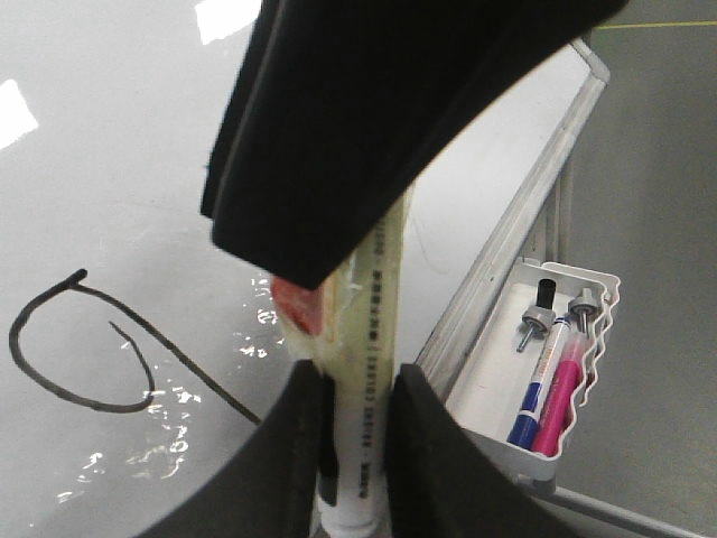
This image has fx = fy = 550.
Where in the image do you see the pink marker, and how far from the camera (in centimetres)?

<560, 393>, 42.7 cm

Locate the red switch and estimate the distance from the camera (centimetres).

No red switch in this image.

distance point <197, 183> and the blue marker near <538, 381>
Report lengths in centimetres. Just the number.

32.4

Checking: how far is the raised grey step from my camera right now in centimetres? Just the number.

No raised grey step visible.

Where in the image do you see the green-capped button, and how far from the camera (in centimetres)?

Not found.

Where in the image do you see the white tray, and how far from the camera (in centimetres)?

<610, 291>, 54.3 cm

